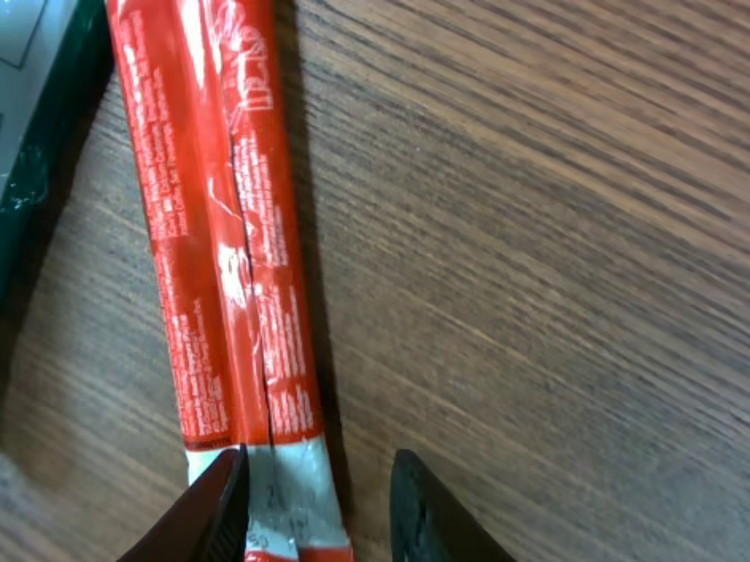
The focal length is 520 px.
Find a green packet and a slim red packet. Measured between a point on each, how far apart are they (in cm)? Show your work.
Green packet: at (8, 61), depth ≈ 9.7 cm
Slim red packet: at (194, 45), depth ≈ 9.5 cm
Gap in the image plane ≈ 3.6 cm
Depth gap = 9.7 - 9.5 = 0.2 cm
Total distance = √(gap in the image plane² + depth gap²) = √(3.6² + 0.2²) = 3.6 cm
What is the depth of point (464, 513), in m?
0.068
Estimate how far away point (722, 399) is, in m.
0.092
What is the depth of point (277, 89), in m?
0.095
